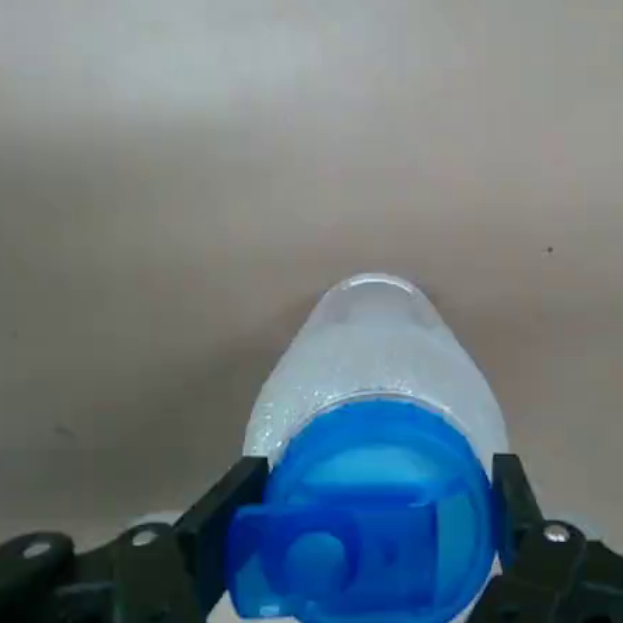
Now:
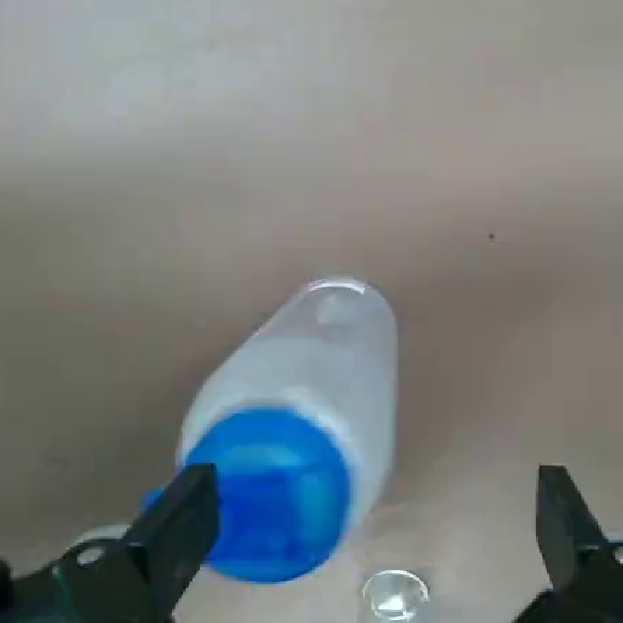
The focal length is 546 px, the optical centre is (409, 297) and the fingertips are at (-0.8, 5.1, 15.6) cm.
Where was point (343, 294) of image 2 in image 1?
[397, 289]
